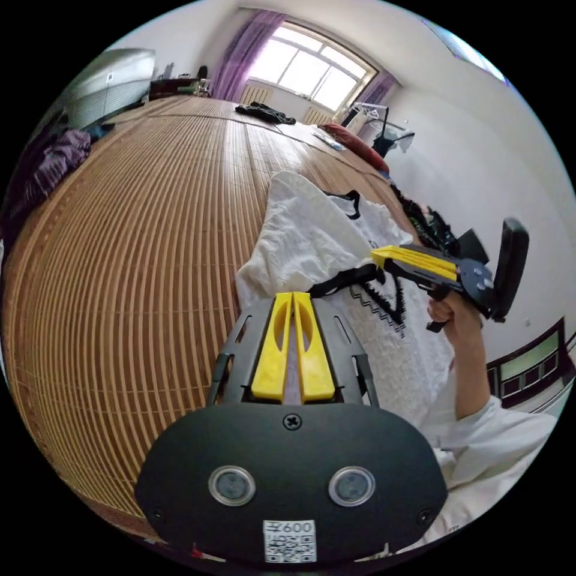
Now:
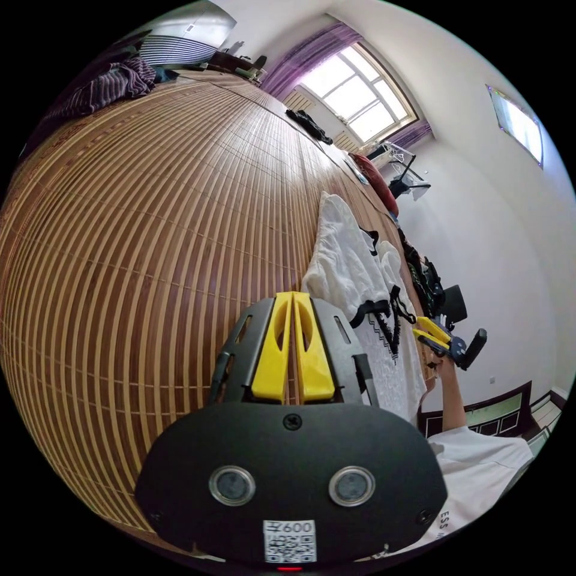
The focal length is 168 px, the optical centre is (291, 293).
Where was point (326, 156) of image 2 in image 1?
[286, 138]
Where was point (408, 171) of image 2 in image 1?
[387, 125]
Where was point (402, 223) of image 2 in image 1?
[397, 178]
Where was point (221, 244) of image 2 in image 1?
[154, 268]
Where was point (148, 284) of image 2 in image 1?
[104, 320]
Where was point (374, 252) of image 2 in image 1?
[355, 215]
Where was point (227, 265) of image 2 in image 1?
[160, 285]
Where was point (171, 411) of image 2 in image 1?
[133, 412]
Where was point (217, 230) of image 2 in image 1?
[150, 258]
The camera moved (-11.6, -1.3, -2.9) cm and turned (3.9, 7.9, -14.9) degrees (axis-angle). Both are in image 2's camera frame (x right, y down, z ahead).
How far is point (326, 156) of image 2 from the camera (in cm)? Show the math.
Same point in image 1: (286, 138)
Lens distortion: too large to triangulate
Estimated depth ≈ 75.0 cm
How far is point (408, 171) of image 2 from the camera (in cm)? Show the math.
Same point in image 1: (387, 125)
Lens distortion: too large to triangulate
Estimated depth ≈ 292.4 cm
